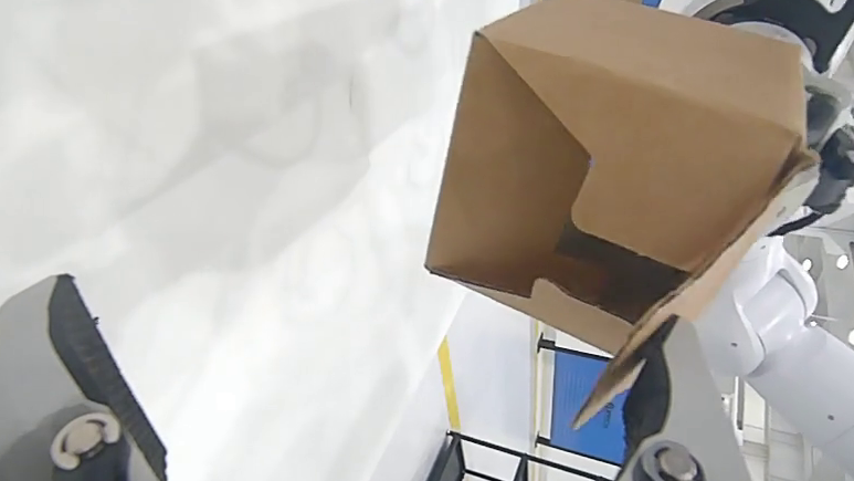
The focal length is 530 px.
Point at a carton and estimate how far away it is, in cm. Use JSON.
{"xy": [624, 146], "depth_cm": 12.8}
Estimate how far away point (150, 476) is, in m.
0.083
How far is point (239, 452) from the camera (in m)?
0.268
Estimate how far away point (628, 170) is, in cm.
13.1
